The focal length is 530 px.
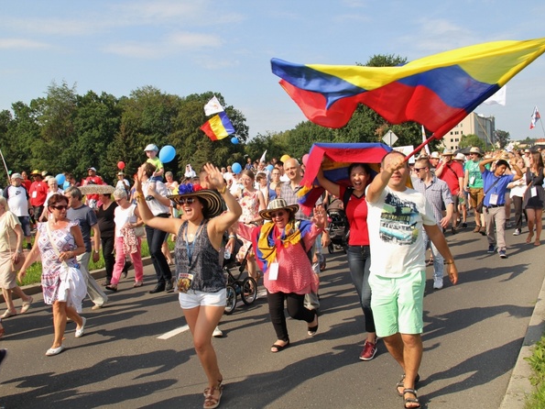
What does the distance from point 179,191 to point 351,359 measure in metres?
2.43

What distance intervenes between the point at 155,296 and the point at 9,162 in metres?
71.9

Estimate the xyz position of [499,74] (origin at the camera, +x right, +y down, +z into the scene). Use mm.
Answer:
(1797, -1025, 4234)

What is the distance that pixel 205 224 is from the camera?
15.0ft

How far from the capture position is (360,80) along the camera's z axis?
4484 mm

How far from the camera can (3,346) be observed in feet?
21.6

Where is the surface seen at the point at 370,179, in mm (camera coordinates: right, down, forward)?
(960, -247, 5239)

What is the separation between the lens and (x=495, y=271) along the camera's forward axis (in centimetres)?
900

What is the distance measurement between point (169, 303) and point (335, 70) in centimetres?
512

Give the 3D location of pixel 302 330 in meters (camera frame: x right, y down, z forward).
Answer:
(0.36, 1.52, 6.43)

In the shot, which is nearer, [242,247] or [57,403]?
[57,403]

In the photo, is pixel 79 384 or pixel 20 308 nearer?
pixel 79 384

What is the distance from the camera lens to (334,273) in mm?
9833

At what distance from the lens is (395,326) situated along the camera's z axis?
4.25 meters

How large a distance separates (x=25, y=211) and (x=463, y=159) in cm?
1258

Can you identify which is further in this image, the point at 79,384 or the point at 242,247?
the point at 242,247

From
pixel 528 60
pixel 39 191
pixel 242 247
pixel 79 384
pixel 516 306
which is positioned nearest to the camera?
pixel 528 60

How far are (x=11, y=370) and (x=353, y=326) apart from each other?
385 cm

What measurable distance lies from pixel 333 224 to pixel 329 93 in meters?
6.13

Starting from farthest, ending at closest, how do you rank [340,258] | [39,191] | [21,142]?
[21,142], [39,191], [340,258]

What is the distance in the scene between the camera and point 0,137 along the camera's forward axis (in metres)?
75.1

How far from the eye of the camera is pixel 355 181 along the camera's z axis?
514cm

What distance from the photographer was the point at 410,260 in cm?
422
